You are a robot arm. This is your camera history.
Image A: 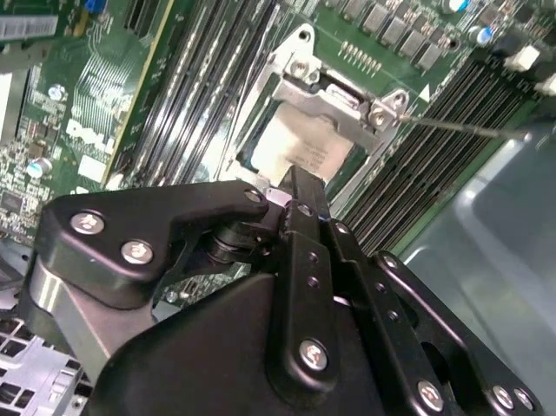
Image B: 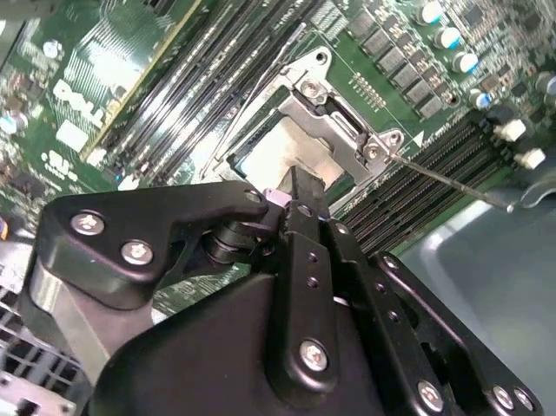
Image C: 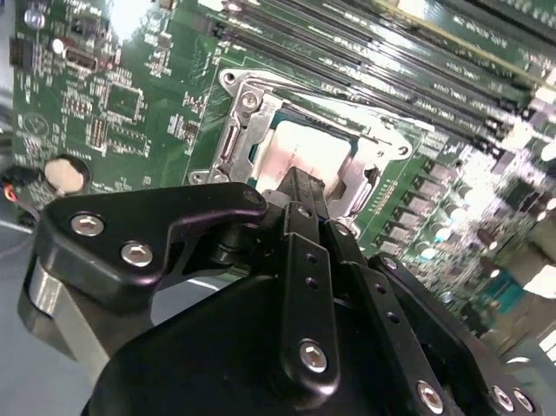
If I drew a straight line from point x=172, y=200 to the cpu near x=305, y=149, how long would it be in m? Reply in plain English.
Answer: It's about 0.091 m.
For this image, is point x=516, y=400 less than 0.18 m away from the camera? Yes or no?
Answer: yes
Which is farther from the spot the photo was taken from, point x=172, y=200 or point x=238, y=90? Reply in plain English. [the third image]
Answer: Point x=238, y=90, by depth.
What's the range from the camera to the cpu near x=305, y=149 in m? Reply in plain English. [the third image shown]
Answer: Depth: 0.171 m.
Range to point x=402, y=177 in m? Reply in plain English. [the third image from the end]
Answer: That's 0.190 m.
